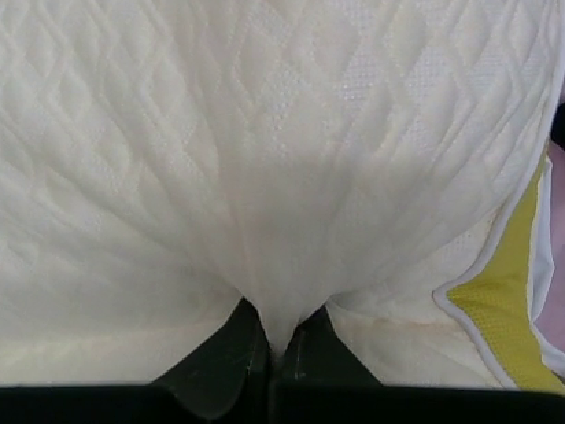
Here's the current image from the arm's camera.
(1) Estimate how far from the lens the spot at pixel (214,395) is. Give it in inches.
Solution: 2.9
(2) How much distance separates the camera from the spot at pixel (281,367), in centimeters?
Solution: 8.9
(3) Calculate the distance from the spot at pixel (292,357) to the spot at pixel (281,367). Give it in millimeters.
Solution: 4
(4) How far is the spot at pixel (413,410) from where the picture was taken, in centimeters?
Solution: 3.2
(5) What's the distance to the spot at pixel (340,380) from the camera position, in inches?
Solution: 3.2
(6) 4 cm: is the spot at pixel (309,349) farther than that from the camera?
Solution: Yep
